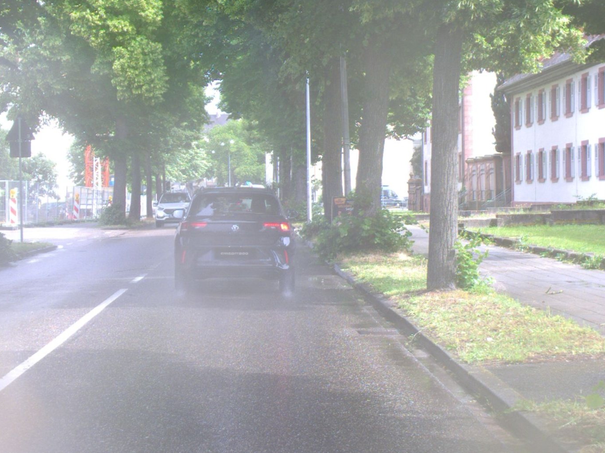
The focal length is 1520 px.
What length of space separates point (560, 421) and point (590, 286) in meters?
11.4

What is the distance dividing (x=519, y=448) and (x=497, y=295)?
31.1 feet

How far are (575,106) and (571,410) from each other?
6328cm

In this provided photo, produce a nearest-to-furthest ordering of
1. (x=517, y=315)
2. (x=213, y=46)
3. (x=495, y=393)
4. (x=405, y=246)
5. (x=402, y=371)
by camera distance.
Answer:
(x=495, y=393) → (x=402, y=371) → (x=517, y=315) → (x=405, y=246) → (x=213, y=46)

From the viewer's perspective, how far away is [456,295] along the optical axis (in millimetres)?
18525

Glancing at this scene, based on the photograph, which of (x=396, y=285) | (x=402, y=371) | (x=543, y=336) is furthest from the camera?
(x=396, y=285)

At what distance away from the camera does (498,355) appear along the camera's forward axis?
12.4 meters

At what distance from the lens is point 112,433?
30.3ft

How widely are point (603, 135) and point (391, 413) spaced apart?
56.6 meters

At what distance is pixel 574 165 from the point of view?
71234 millimetres

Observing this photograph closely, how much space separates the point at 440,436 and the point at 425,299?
353 inches

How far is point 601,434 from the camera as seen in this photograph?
8557 mm

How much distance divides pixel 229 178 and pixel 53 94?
48989 millimetres

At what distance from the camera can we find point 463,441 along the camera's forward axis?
356 inches

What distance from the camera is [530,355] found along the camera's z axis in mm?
12242

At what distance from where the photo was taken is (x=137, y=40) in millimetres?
64241

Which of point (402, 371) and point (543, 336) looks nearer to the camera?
point (402, 371)

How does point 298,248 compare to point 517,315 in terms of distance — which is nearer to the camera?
point 517,315

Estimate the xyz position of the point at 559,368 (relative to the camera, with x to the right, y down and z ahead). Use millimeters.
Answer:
(1997, 1097, 11853)

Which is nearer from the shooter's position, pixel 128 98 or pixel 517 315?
pixel 517 315

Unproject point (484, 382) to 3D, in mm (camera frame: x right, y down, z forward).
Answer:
(1369, 1172, 11470)

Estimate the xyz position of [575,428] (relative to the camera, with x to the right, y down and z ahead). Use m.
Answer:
(1.60, 1.17, 8.95)

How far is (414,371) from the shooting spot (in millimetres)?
12474
